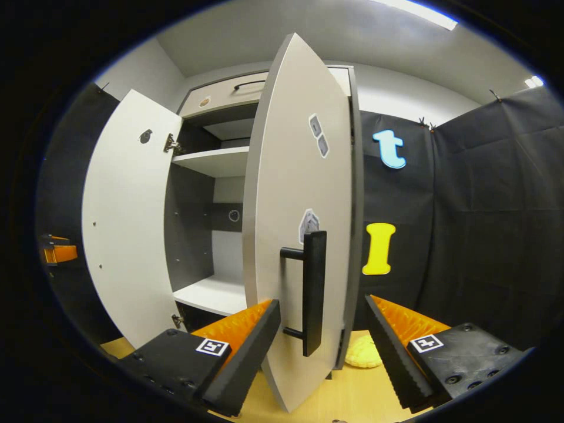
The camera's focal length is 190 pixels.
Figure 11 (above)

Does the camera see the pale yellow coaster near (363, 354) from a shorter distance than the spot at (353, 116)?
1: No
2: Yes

1

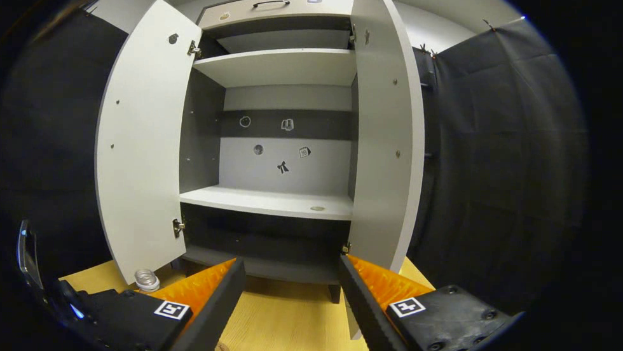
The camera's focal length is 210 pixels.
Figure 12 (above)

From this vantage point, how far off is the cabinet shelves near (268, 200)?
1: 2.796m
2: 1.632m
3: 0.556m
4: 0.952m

3

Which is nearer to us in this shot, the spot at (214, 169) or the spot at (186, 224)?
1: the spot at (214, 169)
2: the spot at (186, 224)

2

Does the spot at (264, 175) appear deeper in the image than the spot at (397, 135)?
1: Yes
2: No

1

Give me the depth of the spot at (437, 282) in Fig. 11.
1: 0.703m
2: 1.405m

1

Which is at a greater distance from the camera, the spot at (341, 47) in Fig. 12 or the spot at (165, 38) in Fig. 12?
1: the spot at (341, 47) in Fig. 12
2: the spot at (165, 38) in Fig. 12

1

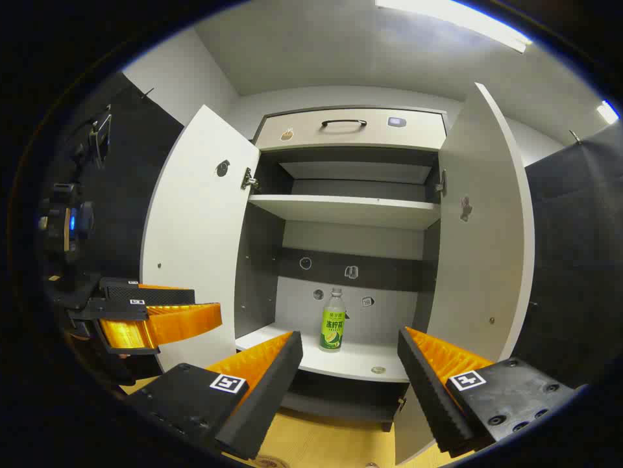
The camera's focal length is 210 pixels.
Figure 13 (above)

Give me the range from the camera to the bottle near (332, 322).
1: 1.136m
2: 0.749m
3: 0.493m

3

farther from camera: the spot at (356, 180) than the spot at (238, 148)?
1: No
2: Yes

2

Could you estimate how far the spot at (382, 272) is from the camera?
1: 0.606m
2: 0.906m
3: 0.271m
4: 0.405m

1

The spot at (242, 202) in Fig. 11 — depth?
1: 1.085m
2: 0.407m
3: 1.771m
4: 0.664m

4

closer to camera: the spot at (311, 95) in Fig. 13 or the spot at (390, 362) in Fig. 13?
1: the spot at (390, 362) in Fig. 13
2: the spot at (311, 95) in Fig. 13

1

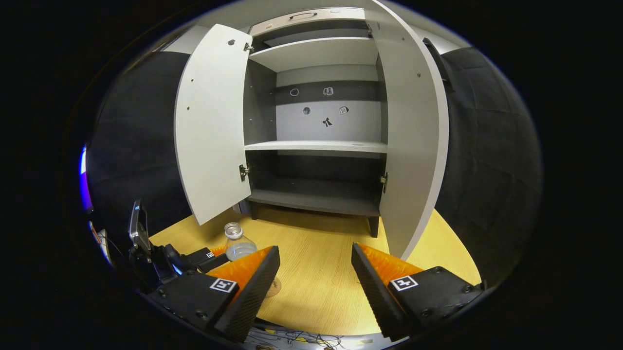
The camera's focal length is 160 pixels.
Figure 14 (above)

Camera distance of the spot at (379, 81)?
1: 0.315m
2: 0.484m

2

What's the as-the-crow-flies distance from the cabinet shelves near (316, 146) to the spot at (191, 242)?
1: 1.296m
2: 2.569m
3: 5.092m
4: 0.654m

4

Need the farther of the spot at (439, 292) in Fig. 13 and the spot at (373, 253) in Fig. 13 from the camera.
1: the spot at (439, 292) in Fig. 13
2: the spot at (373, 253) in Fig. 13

2

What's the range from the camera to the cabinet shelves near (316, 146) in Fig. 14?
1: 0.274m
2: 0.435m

2

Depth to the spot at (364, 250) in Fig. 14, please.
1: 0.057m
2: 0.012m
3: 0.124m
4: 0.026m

3

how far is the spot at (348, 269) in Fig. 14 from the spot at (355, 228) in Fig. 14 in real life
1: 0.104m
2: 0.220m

2

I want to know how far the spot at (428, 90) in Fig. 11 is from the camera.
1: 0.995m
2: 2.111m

1

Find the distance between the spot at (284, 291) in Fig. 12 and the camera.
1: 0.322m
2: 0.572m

2

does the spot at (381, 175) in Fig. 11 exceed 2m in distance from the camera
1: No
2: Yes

1

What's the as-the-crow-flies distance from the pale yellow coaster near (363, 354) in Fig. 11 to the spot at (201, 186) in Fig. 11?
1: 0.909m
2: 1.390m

1

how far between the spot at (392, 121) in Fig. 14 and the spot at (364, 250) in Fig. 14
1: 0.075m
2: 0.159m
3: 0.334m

3

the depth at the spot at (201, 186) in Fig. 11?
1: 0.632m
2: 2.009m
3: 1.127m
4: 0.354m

1

